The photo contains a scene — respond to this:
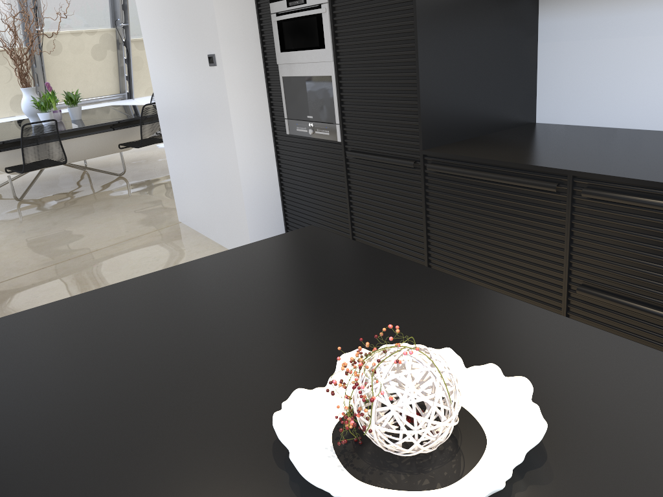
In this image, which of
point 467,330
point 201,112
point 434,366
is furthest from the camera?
point 201,112

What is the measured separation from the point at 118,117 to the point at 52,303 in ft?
19.7

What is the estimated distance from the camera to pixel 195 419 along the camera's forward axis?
0.86m

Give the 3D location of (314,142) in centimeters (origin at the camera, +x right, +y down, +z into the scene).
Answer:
(-10, -62, 338)

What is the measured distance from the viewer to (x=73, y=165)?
23.7ft

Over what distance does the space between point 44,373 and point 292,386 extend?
47cm

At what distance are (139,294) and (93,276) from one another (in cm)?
290

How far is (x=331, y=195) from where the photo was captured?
337 centimetres

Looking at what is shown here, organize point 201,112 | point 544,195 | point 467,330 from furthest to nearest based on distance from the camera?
point 201,112, point 544,195, point 467,330

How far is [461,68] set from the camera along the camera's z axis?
265 centimetres

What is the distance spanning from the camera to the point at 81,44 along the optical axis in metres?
9.43

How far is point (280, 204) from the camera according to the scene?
3912 mm

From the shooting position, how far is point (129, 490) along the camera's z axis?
2.40 feet

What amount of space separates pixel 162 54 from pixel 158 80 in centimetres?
29

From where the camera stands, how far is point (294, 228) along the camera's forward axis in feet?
12.7

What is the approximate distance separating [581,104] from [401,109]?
905mm

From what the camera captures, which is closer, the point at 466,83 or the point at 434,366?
the point at 434,366

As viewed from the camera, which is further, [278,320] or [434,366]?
[278,320]

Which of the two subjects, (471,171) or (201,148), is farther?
(201,148)

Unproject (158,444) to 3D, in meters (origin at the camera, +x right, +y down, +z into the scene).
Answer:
(-0.24, 0.28, 0.81)

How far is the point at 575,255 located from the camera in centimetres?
211

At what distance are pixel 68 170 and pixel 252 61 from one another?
18.5 feet

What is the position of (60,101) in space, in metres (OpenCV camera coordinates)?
(-4.50, -2.43, 9.53)
